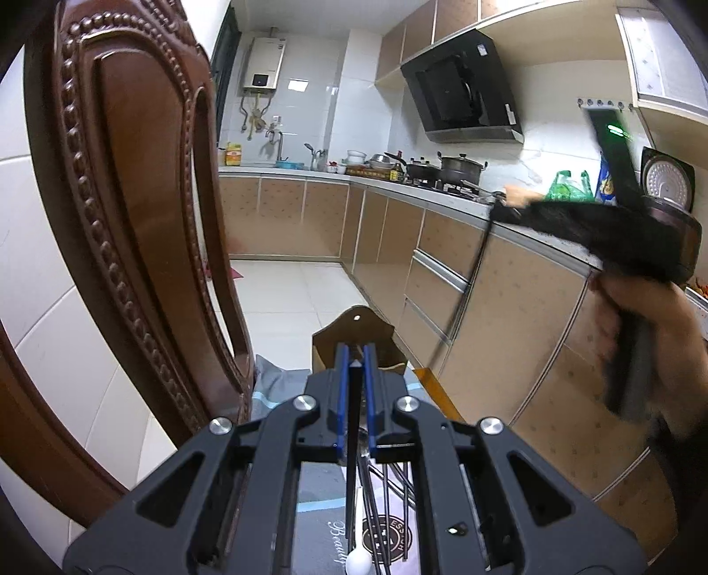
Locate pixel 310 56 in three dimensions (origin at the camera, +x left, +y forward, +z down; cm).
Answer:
(41.1, 194.4, -218.0)

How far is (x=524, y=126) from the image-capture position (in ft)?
3.59

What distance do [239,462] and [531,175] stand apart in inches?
61.60

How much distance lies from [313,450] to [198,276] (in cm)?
23.8

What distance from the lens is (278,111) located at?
84.50 inches

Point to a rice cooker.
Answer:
(668,186)

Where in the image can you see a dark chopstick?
(352, 425)

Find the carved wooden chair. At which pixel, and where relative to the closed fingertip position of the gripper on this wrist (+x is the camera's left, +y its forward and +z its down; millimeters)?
(133, 230), offset (148, 7, -69)

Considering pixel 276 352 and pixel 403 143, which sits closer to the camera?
pixel 276 352

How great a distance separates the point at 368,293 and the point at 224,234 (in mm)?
1488

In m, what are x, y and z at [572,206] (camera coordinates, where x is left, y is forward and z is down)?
(-0.142, 0.129, -0.049)

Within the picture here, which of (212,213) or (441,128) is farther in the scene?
(441,128)

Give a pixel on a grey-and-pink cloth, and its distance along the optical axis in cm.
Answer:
(283, 385), 50.3 cm

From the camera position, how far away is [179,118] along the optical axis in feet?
0.64

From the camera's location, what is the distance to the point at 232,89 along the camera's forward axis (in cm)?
190.5

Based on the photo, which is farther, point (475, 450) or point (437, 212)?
point (437, 212)

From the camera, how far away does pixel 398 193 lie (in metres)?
1.40

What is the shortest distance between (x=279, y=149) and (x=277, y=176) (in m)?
0.53

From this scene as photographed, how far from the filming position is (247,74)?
5.968 ft

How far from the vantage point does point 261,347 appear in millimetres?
1236

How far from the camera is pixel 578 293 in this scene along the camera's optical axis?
507 mm
